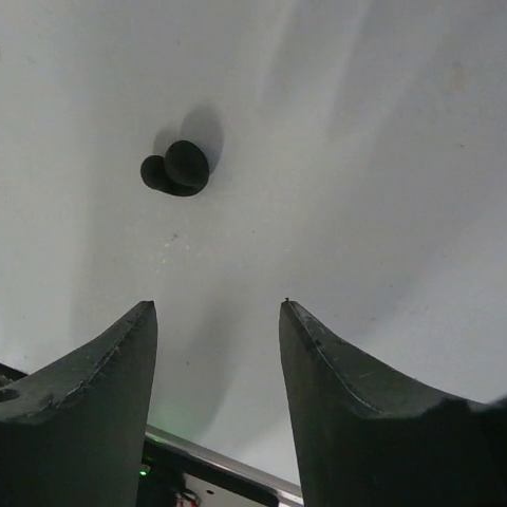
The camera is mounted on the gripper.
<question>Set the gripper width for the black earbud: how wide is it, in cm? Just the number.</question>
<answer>2.5</answer>
